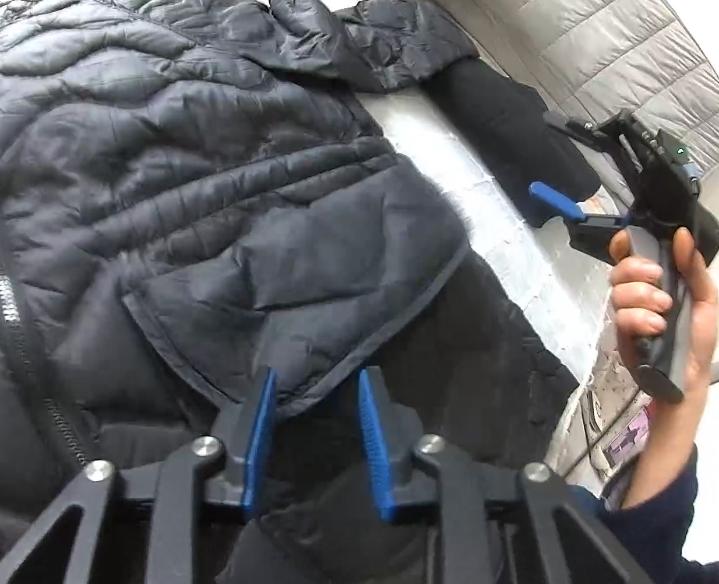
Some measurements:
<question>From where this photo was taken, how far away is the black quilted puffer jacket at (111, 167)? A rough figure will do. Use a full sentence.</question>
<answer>The estimated depth of the black quilted puffer jacket at (111, 167) from the camera is 0.17 m.</answer>
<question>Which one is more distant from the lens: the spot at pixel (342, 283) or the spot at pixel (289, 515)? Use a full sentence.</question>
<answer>Between the spot at pixel (342, 283) and the spot at pixel (289, 515), the one lying at greater depth is the spot at pixel (342, 283).</answer>
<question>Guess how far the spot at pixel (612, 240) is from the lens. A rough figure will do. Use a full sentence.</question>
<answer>The spot at pixel (612, 240) lies at roughly 0.24 m from the camera.</answer>
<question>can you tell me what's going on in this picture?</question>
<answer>a gripper with blue-lined jaws is held over a dark quilted jacket while a hand on the right holds another gripper device.</answer>
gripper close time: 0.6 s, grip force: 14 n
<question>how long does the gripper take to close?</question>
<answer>the gripper takes 0.6 s to close.</answer>
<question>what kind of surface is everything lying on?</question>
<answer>it's lying on a pale, whitish surface, with light quilted fabric nearby.</answer>
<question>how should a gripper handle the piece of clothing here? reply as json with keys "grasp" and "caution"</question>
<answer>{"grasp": "pinch a loose fold or the edge of the pocket flap", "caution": "lift gently and keep clear of the zipper so the fabric doesn't snag"}</answer>
